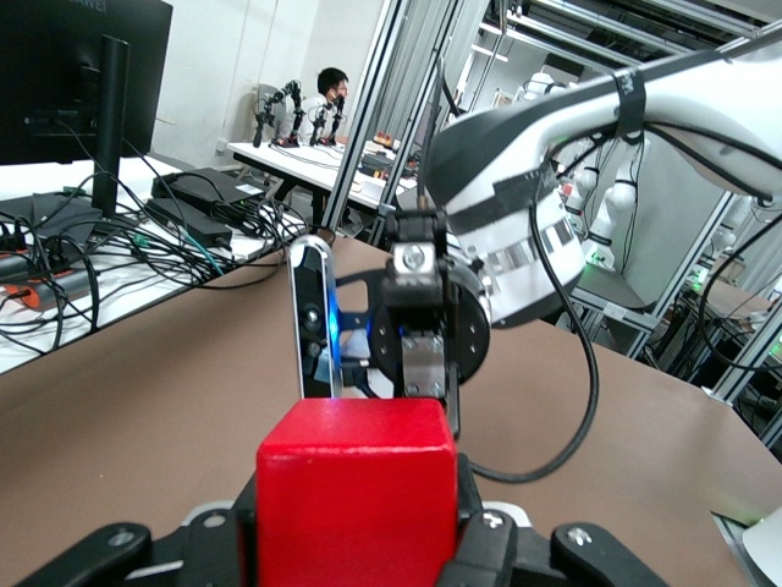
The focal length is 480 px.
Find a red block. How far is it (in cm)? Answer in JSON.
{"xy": [357, 476], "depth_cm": 10.9}
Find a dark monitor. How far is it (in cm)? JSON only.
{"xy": [82, 60], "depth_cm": 81.7}
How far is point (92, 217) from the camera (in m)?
0.799
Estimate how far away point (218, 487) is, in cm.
48.5
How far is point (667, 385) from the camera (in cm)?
127.0
